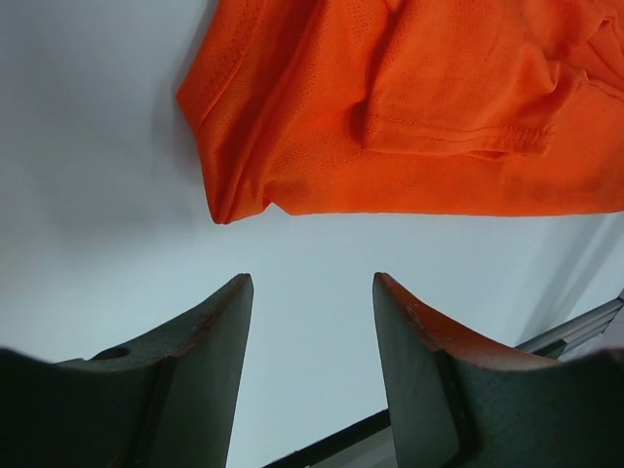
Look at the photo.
(1) distance camera pixel (x=429, y=196)
Solution: It's roughly 22cm from the lens.
(2) Say how far pixel (x=457, y=244) is from pixel (x=253, y=390).
Solution: Just about 18cm.
(3) What's the depth of pixel (x=46, y=79) in this frame?
Solution: The depth is 12cm.
(4) Tell me whether pixel (x=253, y=390) is closer to the camera than pixel (x=191, y=280).
Solution: No
(5) I'd like to know which is nearer the camera: pixel (x=158, y=292) or pixel (x=457, y=244).
Solution: Looks like pixel (x=158, y=292).
(6) For this image, determine the depth of pixel (x=192, y=160).
Solution: 15cm.
(7) what is distance between pixel (x=158, y=292) and pixel (x=192, y=160)
Solution: About 6cm, straight-line.
